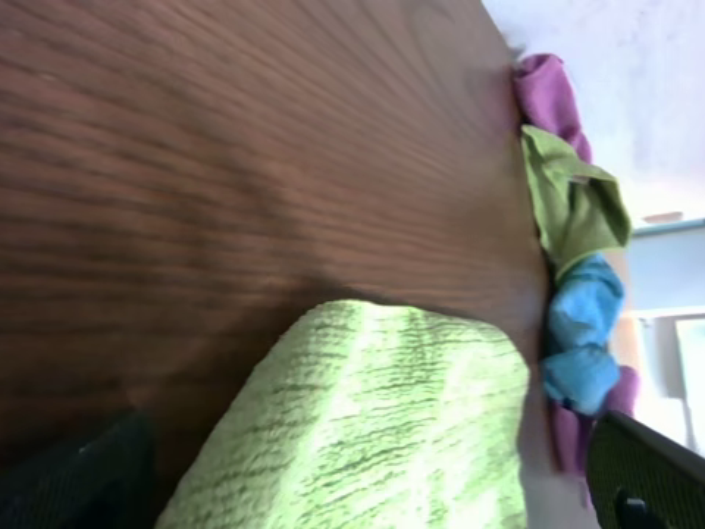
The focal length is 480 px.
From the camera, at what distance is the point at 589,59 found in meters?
0.605

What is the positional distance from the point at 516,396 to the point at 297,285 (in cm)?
20.5

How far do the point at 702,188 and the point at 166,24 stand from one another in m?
1.810

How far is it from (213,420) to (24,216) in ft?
0.204

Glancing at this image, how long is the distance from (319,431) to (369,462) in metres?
0.034

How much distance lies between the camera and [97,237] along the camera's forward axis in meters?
0.101

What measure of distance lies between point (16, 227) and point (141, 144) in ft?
0.114

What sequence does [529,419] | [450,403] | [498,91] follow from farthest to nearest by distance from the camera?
[498,91]
[529,419]
[450,403]

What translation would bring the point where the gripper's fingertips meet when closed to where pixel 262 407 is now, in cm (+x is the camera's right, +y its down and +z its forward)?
(-2.3, 0.0, 1.7)

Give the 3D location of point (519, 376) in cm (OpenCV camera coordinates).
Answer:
(10.5, 7.1, 29.6)

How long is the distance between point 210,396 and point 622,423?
9.1 cm

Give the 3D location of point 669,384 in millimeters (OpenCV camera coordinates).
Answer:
(2099, 795, 3080)

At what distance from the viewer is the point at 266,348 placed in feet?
0.454

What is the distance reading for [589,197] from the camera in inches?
19.79

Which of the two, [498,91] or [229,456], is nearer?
[229,456]

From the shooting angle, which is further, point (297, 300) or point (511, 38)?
point (511, 38)

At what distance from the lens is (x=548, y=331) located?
48.3 centimetres

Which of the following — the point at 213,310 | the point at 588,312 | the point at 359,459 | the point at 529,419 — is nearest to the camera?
the point at 213,310

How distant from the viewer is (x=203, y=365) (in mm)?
119

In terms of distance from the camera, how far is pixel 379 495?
15.8 centimetres

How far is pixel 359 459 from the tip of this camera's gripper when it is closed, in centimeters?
6.3

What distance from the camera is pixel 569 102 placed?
1.690 feet

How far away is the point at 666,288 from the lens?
9.841 ft

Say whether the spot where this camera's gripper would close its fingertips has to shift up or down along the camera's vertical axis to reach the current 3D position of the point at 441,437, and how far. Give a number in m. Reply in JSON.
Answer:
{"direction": "down", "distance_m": 0.042}

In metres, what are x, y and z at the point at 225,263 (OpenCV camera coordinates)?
(-0.034, 0.000, 0.130)

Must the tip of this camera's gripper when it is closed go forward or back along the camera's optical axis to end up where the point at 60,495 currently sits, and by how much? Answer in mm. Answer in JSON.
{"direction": "back", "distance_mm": 25}

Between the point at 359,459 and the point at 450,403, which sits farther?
the point at 450,403
